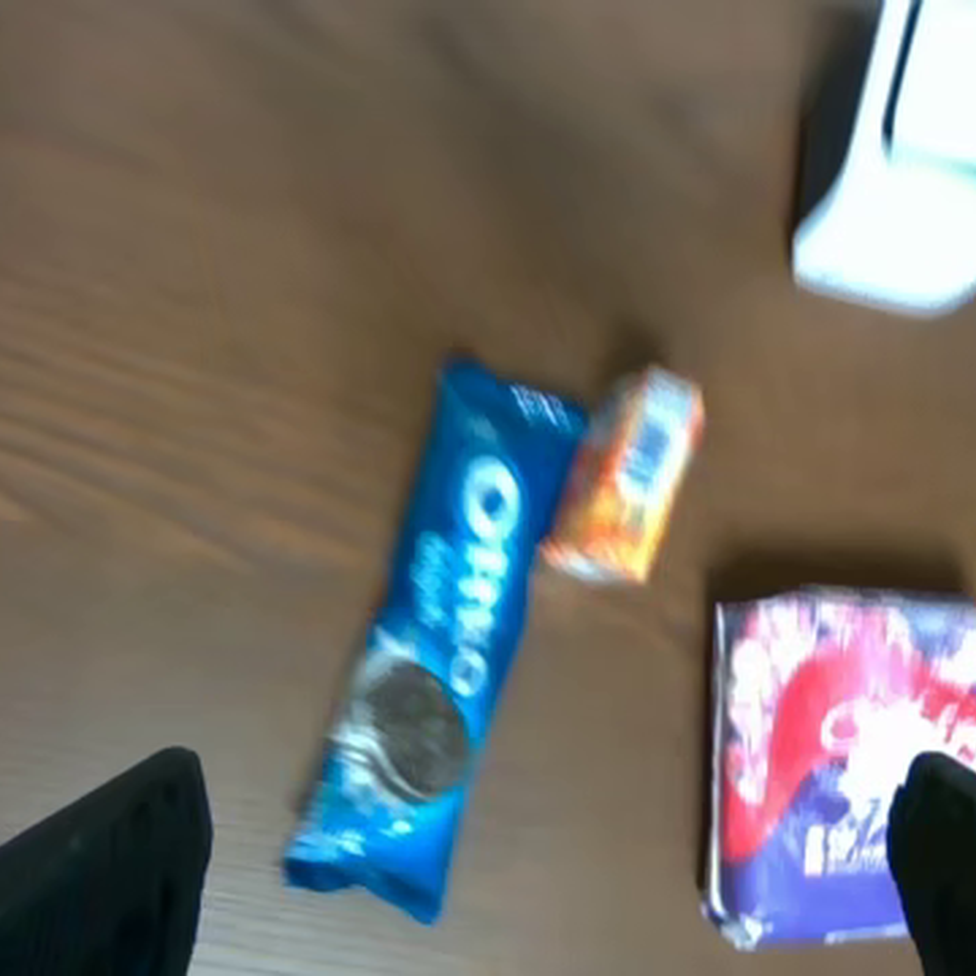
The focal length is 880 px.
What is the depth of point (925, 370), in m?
0.422
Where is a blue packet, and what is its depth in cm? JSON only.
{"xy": [372, 841], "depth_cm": 30.1}
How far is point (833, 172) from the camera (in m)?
0.369
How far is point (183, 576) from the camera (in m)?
0.323
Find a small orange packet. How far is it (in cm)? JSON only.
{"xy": [643, 429], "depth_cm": 32.1}
